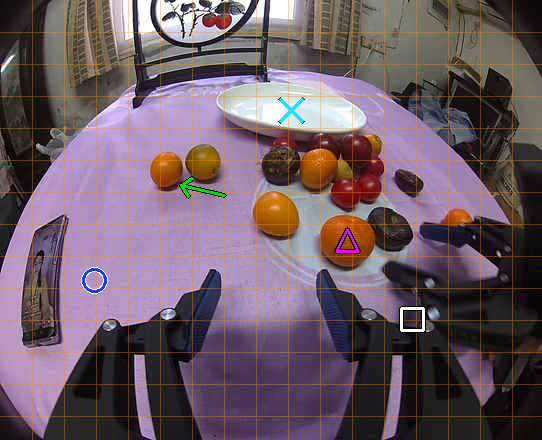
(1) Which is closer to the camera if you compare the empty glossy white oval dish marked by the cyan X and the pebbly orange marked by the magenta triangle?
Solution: The pebbly orange
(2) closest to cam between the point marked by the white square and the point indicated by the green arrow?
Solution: The point marked by the white square
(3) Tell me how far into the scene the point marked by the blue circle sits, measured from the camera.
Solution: Around 13.3 cm
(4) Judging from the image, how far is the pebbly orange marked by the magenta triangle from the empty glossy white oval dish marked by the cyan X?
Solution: Around 29.8 cm
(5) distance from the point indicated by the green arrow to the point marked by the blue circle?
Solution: Around 13.6 cm
